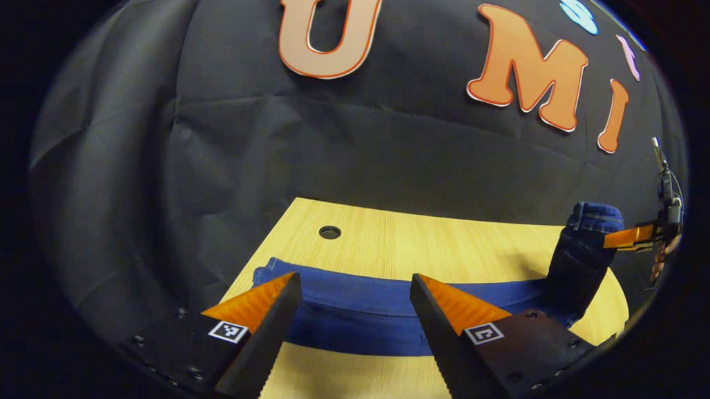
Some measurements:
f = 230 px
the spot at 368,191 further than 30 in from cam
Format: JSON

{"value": false}

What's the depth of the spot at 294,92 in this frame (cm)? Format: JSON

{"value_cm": 37.5}

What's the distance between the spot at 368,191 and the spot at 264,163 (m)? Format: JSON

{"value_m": 0.253}

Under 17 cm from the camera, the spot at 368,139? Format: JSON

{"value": false}

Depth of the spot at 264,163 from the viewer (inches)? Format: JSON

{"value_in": 18.8}

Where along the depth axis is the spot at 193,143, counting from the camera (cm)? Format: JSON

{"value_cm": 44.6}

